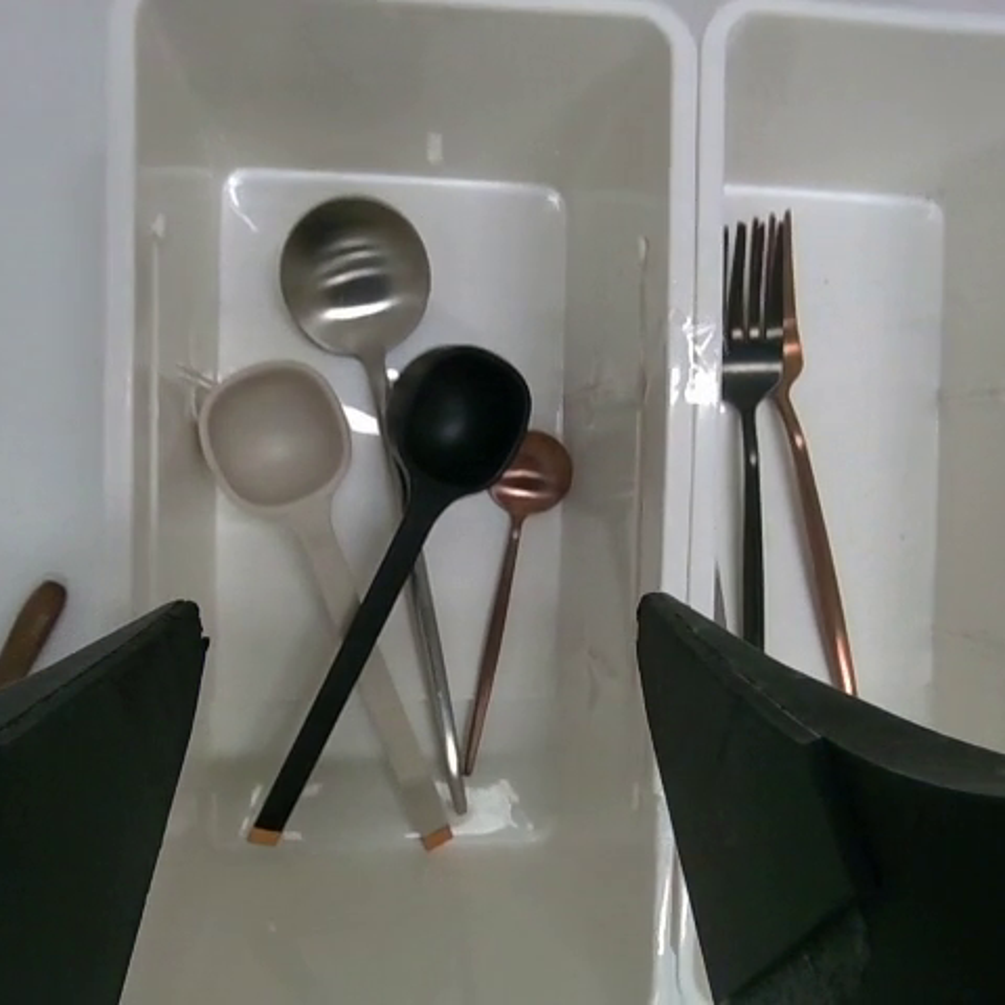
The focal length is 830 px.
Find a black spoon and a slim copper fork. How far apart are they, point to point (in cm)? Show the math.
Black spoon: at (459, 407), depth: about 25.8 cm
Slim copper fork: at (817, 543), depth: about 29.9 cm
Gap in the image plane: about 13.8 cm
Depth gap = 29.9 - 25.8 = 4.1 cm
Total distance = sqrt(gap in the image plane^2 + depth gap^2) = sqrt(13.8^2 + 4.1^2) = 14.4 cm
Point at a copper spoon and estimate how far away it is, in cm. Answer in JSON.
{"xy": [539, 480], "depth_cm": 28.0}
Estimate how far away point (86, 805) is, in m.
0.10
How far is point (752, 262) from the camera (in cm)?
28.4
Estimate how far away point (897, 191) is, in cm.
30.1
